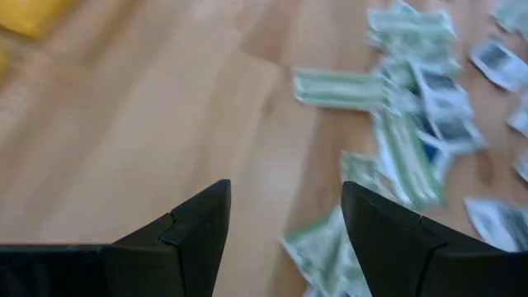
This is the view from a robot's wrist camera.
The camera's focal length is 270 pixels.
### To tow the thin white packet at (505, 69) toward the nearer side edge of the picture, do you pull it left?
No.

### A person faces the camera. To push the thin white packet at (505, 69) toward the green-striped bandage packet at (325, 89), which way should they slide it, their left or right?
Right.

### Would at least one of these be false in the camera view: 'the green-striped bandage packet at (325, 89) is left of the gripper', 'the gripper is right of the green-striped bandage packet at (325, 89)'?
Yes.

